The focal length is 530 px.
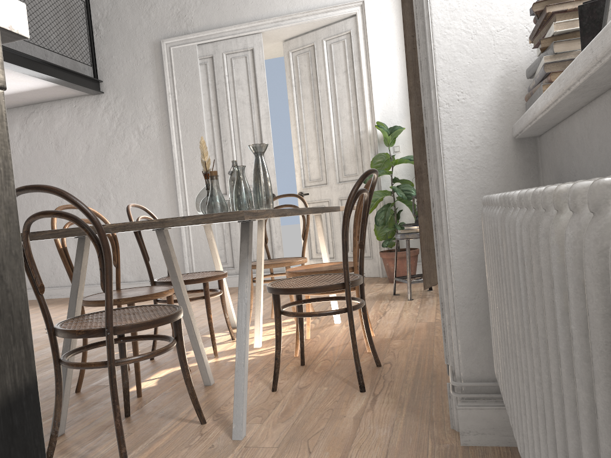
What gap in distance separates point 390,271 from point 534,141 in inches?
145

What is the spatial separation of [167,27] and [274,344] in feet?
14.8

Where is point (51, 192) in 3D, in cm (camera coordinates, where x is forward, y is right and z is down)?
(157, -75, -12)

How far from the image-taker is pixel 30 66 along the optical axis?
17.4 ft

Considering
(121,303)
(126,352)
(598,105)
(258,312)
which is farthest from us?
(258,312)

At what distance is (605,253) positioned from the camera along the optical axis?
375mm

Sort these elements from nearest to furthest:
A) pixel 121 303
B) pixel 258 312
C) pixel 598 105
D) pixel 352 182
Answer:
pixel 598 105 → pixel 121 303 → pixel 258 312 → pixel 352 182

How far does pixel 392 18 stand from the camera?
217 inches

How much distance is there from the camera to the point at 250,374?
2.58 m

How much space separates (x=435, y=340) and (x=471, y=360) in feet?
4.24

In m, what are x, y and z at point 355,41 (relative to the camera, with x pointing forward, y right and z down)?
(5.64, 0.54, -2.05)

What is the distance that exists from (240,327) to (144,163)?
4.84 m

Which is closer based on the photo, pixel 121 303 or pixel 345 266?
pixel 345 266

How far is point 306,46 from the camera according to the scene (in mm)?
6048

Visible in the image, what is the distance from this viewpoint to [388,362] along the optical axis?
2.56 m

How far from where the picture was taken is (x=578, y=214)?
17.5 inches

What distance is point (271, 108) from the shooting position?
4619 cm

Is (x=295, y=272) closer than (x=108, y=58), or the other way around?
(x=295, y=272)

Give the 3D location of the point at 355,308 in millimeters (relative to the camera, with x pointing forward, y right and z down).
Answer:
(2265, 216, 319)

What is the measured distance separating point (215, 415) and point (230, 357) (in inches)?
34.2

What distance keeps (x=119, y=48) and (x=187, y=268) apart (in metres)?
2.76

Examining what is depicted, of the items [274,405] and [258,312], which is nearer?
[274,405]

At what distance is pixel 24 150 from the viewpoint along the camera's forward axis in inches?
265
